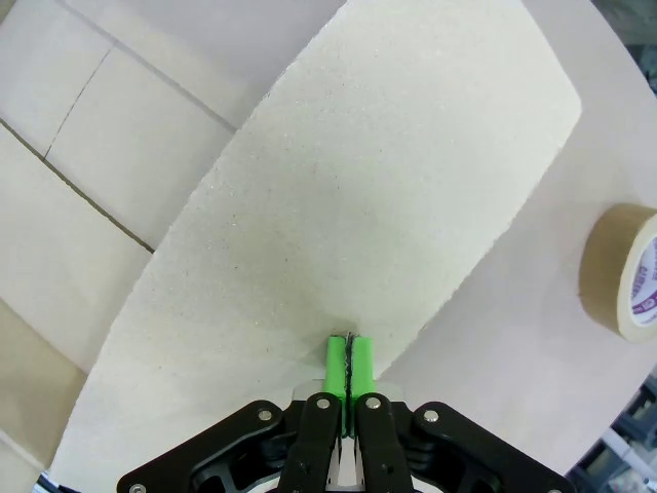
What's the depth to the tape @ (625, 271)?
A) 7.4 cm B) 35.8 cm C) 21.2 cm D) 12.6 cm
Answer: C) 21.2 cm
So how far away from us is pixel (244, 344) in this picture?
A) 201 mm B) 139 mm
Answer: B) 139 mm
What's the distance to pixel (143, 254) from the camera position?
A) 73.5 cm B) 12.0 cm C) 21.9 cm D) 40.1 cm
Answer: C) 21.9 cm
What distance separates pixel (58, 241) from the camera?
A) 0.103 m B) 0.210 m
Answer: B) 0.210 m
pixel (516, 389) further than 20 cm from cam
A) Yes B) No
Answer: A) Yes
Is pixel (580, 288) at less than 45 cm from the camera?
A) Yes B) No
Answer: A) Yes
